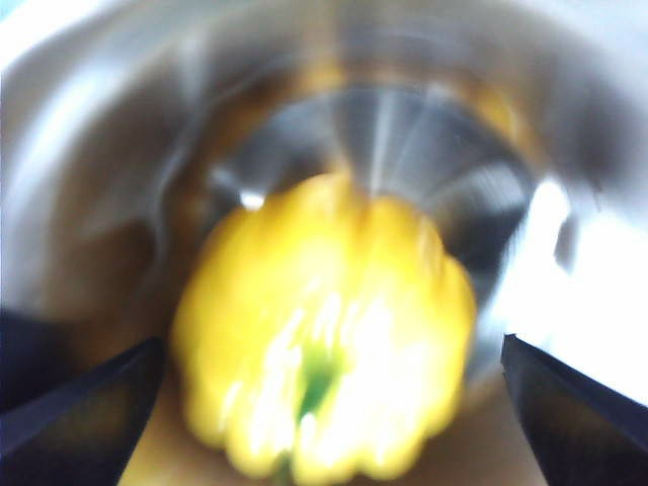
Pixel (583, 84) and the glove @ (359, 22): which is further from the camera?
I don't see any glove in this image.
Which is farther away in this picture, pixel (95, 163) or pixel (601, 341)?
Of pixel (95, 163) and pixel (601, 341), the one sitting further away is pixel (601, 341).
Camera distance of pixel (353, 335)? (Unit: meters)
In this image, the depth of pixel (353, 335) is roughly 0.105 m.
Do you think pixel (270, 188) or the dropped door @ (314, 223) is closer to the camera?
I can't see the dropped door here.
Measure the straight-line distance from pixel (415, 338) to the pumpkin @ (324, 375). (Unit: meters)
The Euclidean distance from pixel (415, 338) to the pumpkin @ (324, 375) measures 0.023 m.
